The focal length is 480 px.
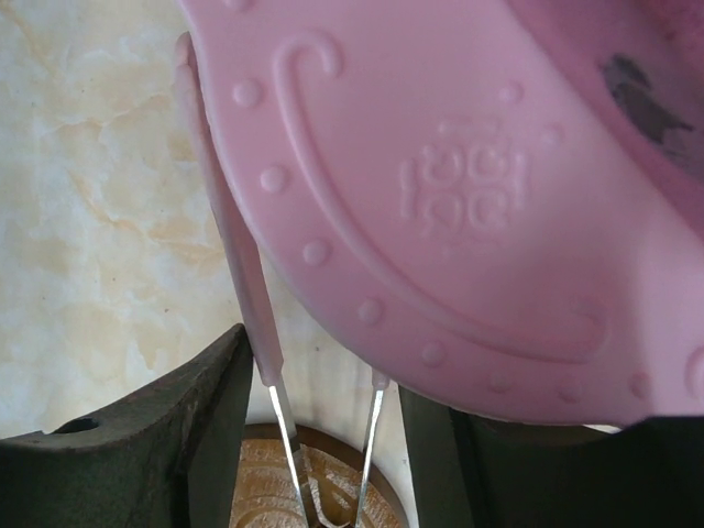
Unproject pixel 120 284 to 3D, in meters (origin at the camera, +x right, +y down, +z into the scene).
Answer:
(-0.093, 0.008, 0.188)

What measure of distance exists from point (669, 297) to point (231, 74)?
7.1 cm

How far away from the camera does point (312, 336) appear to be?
0.18 metres

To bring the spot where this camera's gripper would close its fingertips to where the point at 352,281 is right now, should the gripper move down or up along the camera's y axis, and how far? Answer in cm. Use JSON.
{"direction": "up", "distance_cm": 1.9}

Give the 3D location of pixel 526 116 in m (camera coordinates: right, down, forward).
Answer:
(0.025, -0.021, 0.068)

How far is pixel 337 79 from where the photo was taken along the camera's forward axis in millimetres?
67

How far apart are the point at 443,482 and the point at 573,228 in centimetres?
5.3

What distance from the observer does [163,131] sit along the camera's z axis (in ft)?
0.56

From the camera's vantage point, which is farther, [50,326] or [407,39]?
[50,326]

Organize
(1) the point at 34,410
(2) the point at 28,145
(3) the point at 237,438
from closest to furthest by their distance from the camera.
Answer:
(3) the point at 237,438, (2) the point at 28,145, (1) the point at 34,410

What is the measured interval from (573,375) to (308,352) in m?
0.12

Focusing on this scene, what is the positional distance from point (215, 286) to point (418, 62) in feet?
0.45

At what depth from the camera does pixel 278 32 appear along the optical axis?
66mm

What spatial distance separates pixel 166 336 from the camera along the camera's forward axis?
191mm

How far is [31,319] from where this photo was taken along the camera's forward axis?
0.20 metres

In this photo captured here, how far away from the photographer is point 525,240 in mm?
70

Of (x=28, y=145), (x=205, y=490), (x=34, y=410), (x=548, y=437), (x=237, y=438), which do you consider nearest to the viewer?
(x=548, y=437)

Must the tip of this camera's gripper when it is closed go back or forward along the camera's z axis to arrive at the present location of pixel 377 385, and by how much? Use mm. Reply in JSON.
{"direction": "forward", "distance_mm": 34}

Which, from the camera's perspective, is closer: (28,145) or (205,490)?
(205,490)

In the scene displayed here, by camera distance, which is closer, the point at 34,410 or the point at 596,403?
the point at 596,403

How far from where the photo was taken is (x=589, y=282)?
0.231ft

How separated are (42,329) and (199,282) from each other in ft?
0.26

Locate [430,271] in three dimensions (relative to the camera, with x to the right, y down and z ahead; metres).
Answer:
(0.012, 0.001, 0.072)

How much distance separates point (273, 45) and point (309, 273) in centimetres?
3.3

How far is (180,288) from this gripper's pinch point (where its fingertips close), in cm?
7.0

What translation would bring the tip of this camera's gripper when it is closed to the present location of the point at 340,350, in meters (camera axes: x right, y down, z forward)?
(0.003, 0.011, 0.032)

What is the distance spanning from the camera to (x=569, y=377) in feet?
0.24
